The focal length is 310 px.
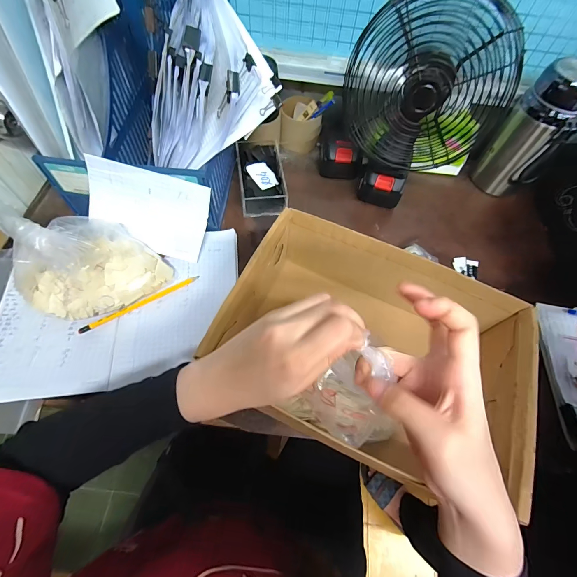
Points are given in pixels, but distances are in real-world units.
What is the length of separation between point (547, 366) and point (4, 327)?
78.2cm

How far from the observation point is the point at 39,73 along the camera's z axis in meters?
0.377

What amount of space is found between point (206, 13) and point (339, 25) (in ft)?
0.810

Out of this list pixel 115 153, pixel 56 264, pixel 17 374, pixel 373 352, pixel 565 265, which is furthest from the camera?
pixel 565 265

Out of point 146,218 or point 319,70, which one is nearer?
point 146,218

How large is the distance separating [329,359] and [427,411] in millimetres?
72

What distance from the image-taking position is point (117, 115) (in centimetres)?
47.8

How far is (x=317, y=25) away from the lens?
520 millimetres

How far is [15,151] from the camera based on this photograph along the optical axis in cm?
55.1

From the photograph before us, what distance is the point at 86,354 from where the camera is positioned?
0.430 m

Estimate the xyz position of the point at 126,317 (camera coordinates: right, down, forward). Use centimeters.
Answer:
(-23.5, 4.3, 45.6)

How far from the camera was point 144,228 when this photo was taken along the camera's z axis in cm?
49.6

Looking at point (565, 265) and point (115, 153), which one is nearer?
point (115, 153)

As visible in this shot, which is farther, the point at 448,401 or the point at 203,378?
the point at 203,378

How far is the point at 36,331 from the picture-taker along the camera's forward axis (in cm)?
44.2

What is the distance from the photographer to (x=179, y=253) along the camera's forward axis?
511mm

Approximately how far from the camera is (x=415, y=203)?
59.8cm

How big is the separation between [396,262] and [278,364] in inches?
10.60

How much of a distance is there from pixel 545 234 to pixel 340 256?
1.392 feet

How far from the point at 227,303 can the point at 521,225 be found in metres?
0.602

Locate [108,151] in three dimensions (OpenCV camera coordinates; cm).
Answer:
(-26.3, -19.9, 45.7)

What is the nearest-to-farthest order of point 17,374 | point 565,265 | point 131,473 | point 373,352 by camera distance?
point 373,352
point 17,374
point 565,265
point 131,473

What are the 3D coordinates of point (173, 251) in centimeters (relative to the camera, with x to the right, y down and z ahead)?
(-18.6, -6.1, 51.0)
